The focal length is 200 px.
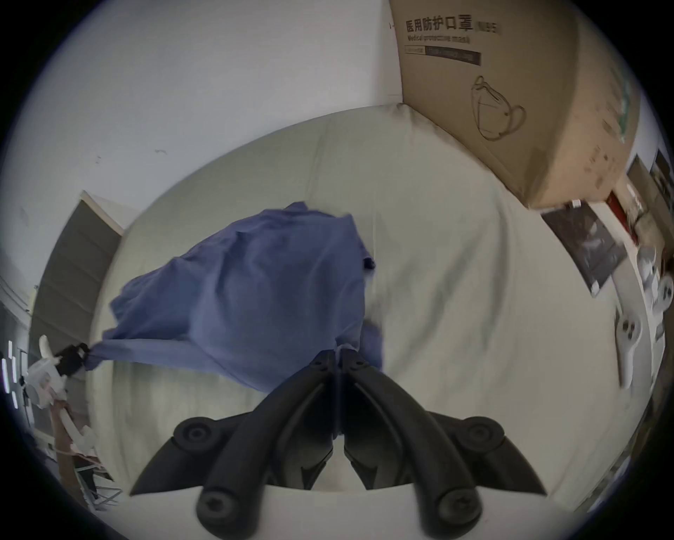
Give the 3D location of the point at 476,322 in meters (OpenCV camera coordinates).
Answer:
(0.140, 0.052, 0.165)

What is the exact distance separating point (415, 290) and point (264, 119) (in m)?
0.70

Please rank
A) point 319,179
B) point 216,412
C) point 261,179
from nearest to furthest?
1. point 216,412
2. point 319,179
3. point 261,179

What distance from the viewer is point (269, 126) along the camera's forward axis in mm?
550

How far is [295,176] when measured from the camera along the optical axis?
0.34 meters

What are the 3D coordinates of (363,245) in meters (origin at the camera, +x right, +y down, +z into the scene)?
(0.032, -0.029, 0.235)

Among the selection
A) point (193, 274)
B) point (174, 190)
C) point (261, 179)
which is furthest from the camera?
point (174, 190)

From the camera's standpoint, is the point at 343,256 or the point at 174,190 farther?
the point at 174,190

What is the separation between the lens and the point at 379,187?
0.28 metres

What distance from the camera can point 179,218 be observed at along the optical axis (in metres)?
0.40

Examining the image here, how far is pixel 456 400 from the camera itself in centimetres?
13.5

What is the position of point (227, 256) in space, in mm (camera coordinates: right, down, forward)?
(-159, -21, 263)

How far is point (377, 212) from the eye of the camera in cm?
25.8

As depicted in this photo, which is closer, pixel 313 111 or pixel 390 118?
pixel 390 118

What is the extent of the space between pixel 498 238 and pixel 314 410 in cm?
27.5

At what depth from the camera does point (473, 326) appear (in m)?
0.16

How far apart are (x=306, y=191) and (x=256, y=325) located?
22.3cm

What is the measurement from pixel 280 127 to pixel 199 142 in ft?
1.01

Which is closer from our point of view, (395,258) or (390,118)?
(395,258)

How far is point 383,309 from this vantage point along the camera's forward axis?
19.4cm

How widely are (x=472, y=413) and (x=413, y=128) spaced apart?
0.55 meters

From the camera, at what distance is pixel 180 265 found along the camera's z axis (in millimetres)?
259

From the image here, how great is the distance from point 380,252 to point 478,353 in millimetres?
153
